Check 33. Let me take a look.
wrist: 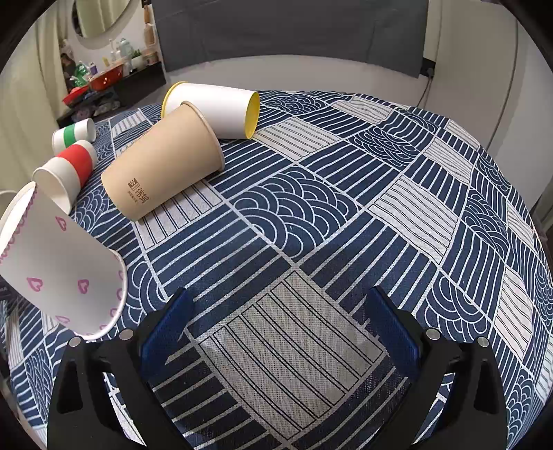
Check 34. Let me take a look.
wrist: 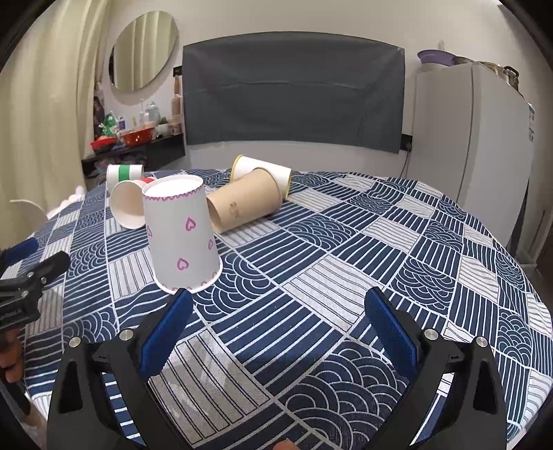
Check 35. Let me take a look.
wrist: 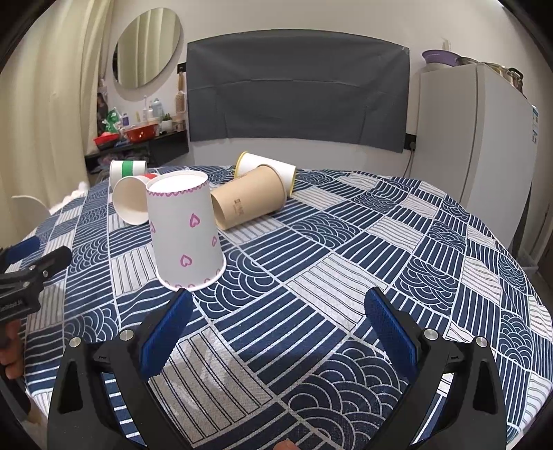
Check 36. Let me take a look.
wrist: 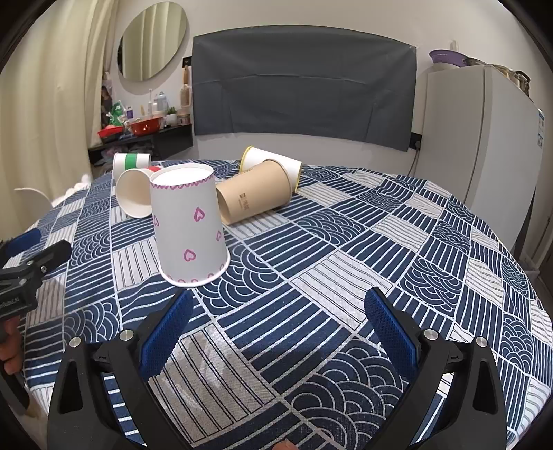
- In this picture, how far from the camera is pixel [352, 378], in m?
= 0.108
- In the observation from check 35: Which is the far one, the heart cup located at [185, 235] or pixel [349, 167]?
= pixel [349, 167]
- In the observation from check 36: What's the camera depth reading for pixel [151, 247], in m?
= 0.215
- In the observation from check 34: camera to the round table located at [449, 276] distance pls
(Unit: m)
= 0.186
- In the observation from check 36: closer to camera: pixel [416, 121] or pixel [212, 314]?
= pixel [212, 314]
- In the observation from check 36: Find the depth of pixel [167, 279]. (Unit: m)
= 0.175
